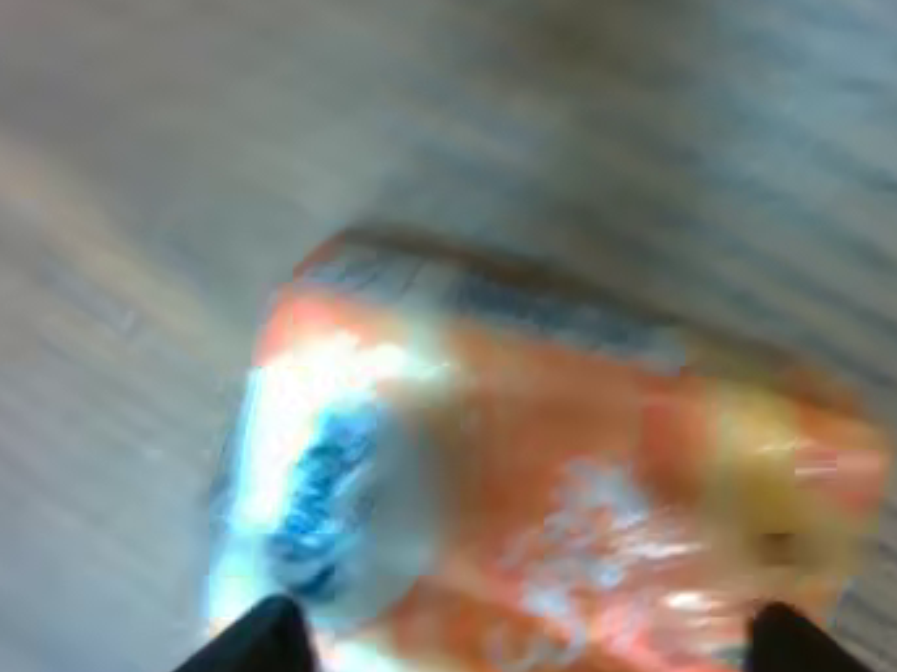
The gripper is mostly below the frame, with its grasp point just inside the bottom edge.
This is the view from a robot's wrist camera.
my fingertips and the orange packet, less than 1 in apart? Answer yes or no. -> Yes.
